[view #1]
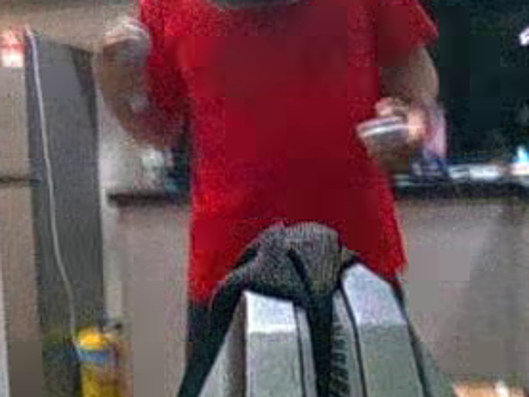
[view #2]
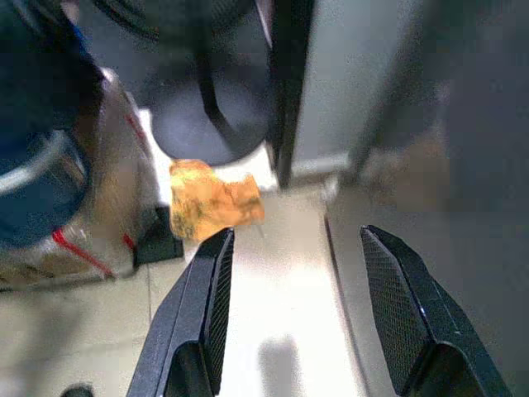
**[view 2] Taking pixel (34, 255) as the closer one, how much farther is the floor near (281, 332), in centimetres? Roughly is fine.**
16 cm.

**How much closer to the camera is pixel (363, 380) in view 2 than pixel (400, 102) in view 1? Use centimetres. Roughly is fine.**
46 cm.

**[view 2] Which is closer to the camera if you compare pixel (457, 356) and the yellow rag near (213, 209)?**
Pixel (457, 356).

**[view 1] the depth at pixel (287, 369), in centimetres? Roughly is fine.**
8 cm.

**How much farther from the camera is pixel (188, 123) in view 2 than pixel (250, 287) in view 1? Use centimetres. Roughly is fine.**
81 cm.

